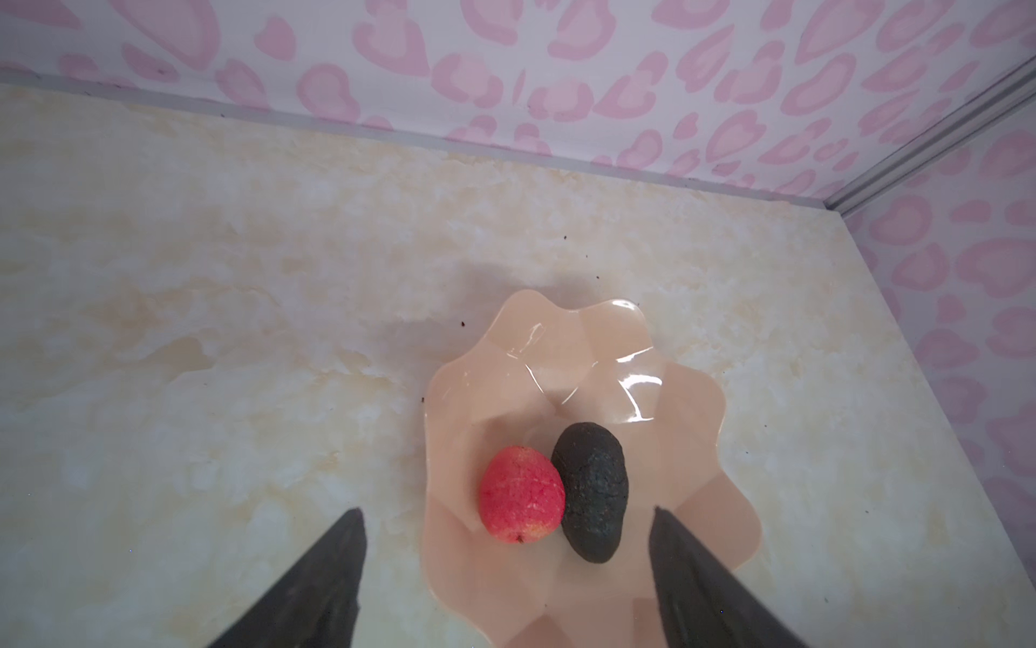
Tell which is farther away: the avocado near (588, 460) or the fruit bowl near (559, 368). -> The fruit bowl
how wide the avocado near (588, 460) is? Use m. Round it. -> 0.04 m
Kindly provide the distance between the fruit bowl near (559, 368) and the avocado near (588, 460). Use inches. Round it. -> 3 in
